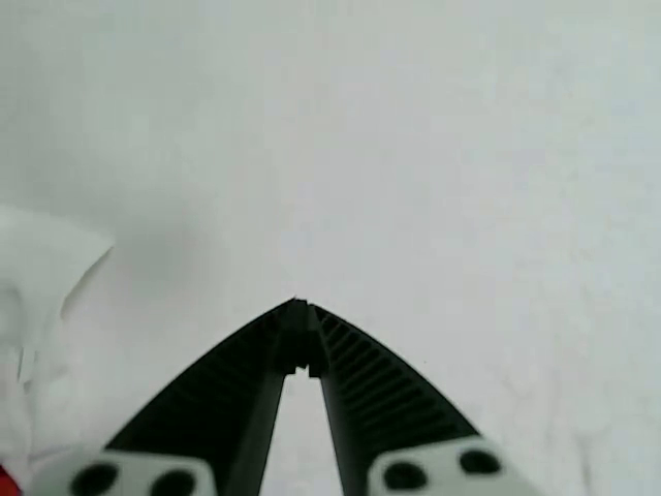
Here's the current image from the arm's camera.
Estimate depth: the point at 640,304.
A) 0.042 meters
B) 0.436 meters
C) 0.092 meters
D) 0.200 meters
D

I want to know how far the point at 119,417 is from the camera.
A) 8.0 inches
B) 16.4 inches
A

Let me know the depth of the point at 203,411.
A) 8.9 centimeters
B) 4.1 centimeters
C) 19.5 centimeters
A

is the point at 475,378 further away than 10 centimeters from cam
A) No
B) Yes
B

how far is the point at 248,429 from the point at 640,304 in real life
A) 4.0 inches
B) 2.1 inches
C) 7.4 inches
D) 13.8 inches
C

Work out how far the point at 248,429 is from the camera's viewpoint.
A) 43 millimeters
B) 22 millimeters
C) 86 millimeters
C

